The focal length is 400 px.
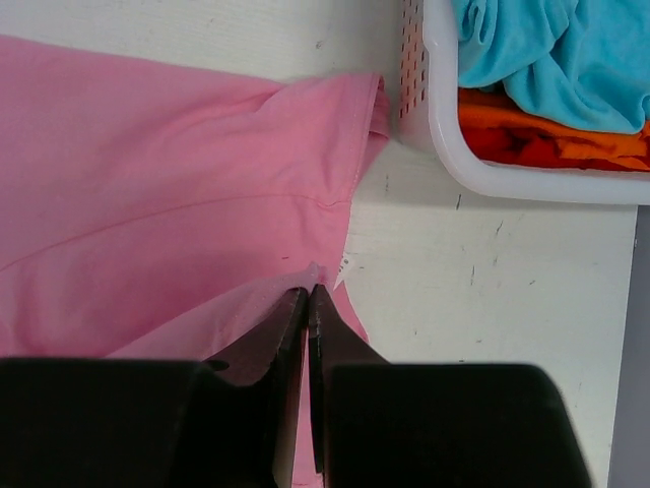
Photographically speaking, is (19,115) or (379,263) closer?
(19,115)

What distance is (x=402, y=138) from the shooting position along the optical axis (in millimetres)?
274

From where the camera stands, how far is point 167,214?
0.237 m

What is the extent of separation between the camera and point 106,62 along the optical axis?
0.219 meters

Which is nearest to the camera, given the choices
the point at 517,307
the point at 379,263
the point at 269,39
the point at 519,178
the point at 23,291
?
the point at 519,178

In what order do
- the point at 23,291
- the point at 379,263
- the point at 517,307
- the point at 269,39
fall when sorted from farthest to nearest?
the point at 517,307
the point at 379,263
the point at 269,39
the point at 23,291

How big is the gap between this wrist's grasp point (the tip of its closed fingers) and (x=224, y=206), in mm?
121

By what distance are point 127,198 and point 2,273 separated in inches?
2.93

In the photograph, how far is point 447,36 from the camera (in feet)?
0.559

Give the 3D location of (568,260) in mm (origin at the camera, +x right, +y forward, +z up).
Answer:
(215, 350, -10)

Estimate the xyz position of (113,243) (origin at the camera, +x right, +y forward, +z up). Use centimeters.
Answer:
(-12.2, 22.7, 0.4)

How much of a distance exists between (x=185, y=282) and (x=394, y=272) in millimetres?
145

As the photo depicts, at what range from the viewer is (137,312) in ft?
0.760

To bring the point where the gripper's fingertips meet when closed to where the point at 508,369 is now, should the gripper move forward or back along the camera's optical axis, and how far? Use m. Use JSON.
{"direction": "back", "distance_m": 0.116}

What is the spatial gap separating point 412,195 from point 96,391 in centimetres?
27.7

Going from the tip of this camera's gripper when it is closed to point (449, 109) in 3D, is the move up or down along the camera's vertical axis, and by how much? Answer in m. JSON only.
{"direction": "up", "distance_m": 0.079}

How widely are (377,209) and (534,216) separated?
14.7cm

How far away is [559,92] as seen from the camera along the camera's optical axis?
0.212 meters

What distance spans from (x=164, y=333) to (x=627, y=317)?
0.419 m

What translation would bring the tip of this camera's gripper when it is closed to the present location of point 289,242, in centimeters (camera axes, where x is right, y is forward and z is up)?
(-1.7, 10.8, 2.1)

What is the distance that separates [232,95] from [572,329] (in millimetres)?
349

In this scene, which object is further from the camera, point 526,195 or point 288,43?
point 288,43

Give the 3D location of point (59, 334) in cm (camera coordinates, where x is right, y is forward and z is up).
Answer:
(-14.9, 22.0, -4.8)

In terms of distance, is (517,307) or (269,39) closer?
(269,39)

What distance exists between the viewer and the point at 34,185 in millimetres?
213

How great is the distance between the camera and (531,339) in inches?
13.54

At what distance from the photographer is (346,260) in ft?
0.914
